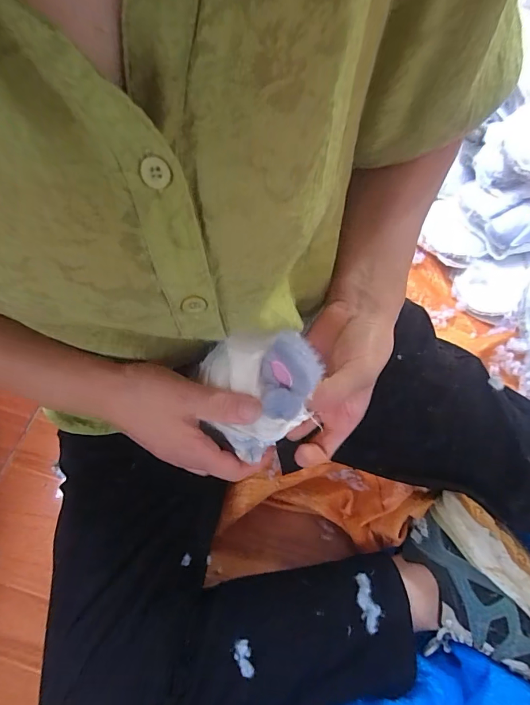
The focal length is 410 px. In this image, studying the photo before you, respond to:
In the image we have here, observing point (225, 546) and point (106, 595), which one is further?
point (225, 546)

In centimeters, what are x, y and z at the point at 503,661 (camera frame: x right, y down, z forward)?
(25.4, 33.1, 40.0)

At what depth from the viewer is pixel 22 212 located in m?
0.167

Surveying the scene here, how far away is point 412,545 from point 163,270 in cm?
43.0

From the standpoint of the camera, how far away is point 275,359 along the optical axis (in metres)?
0.275

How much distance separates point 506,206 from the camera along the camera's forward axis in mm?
701

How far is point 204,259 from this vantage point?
204 mm

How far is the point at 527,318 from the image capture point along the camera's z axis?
0.658 meters

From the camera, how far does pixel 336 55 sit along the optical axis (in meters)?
0.180

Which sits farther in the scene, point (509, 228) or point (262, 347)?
point (509, 228)

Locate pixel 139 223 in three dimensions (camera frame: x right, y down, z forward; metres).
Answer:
(-0.057, -0.056, 0.192)

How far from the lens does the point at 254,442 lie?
0.283 metres

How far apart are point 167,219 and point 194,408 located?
127 millimetres

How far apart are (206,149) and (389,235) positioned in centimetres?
20.1

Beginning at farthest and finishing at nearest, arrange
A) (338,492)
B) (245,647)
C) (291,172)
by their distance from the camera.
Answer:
1. (338,492)
2. (245,647)
3. (291,172)

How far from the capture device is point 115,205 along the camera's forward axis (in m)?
0.183

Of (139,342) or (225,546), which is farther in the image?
(225,546)

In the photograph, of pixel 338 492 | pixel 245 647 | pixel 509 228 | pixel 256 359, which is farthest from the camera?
pixel 509 228

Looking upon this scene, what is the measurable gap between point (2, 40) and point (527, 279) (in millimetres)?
765

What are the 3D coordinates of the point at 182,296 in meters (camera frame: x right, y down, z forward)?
(-0.043, -0.027, 0.215)

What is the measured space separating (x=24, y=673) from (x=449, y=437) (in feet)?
1.795

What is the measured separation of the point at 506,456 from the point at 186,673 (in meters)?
0.385

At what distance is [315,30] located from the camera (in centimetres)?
17.5
